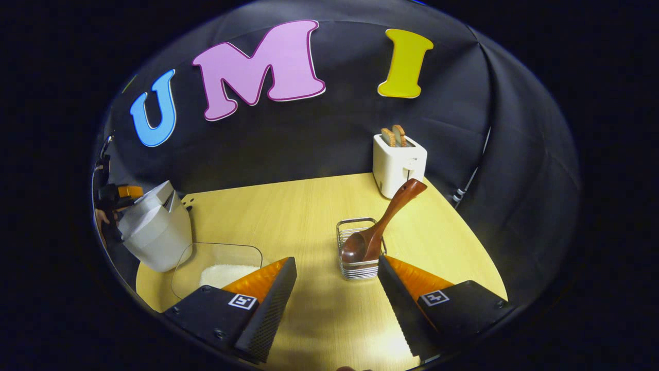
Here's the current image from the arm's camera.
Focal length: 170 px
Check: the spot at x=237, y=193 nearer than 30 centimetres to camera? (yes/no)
No
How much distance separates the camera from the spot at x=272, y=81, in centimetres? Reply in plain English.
In camera coordinates, the spot at x=272, y=81 has a depth of 31.5 centimetres.
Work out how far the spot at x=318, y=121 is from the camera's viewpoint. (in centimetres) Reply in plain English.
The spot at x=318, y=121 is at a depth of 44.6 centimetres.
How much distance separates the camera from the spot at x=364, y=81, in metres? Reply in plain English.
From where the picture was taken, the spot at x=364, y=81 is about 0.363 metres away.
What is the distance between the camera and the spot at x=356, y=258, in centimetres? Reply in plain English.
The spot at x=356, y=258 sits 25.1 centimetres from the camera.
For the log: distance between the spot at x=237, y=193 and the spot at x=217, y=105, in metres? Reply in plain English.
The Euclidean distance from the spot at x=237, y=193 to the spot at x=217, y=105 measures 0.393 metres.
